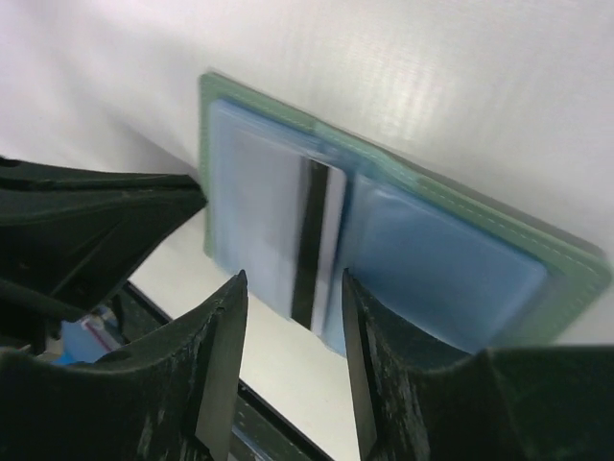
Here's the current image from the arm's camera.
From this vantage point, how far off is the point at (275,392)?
Maybe 26.3 cm.
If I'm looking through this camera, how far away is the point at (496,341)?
It's roughly 12.9 cm from the lens.
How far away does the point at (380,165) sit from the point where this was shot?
Approximately 12.8 cm.
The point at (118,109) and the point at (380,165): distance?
~16.5 cm
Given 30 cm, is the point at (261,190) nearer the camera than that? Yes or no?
yes
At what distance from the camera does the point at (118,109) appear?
I'd estimate 21.3 cm.
